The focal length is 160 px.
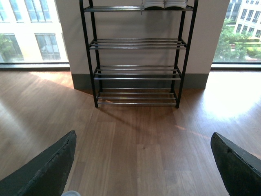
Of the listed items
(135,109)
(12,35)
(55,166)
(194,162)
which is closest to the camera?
(55,166)

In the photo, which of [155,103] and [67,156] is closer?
[67,156]

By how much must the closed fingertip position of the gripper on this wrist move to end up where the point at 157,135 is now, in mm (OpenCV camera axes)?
(125, 154, 702)

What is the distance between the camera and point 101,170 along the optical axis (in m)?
0.653

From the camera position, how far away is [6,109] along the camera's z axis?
0.991 metres

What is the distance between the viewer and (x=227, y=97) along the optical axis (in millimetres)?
1075

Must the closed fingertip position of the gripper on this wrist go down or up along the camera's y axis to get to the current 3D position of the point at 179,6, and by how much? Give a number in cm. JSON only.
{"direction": "up", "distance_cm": 40.5}

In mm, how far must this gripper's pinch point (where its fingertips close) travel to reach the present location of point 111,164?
631

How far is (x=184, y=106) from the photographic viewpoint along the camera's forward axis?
3.274ft

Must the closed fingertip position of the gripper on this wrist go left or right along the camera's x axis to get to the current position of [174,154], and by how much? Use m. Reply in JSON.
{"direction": "right", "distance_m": 0.183}

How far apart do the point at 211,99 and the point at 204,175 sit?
1.906 feet

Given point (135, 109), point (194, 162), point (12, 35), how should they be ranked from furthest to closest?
point (12, 35), point (135, 109), point (194, 162)

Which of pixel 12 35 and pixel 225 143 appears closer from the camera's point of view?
pixel 225 143

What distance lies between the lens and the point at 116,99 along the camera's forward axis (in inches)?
42.00

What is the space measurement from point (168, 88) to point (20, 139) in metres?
0.922

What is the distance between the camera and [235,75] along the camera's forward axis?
4.411 ft

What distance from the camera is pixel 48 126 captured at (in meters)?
0.857

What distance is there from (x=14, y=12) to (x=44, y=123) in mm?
952

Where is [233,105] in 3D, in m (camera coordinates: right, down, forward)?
(0.644, 0.035, 1.004)

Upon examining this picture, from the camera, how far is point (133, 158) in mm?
695

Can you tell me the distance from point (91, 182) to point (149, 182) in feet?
0.725

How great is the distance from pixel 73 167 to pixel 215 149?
2.250ft

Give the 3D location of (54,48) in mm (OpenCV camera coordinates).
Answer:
(-640, -432, 1363)

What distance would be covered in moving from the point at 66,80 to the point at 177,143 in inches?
39.31

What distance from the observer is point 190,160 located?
682 mm

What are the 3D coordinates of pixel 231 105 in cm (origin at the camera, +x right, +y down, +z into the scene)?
(63.1, 3.2, 100.4)

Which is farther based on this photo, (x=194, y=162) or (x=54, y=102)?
(x=54, y=102)
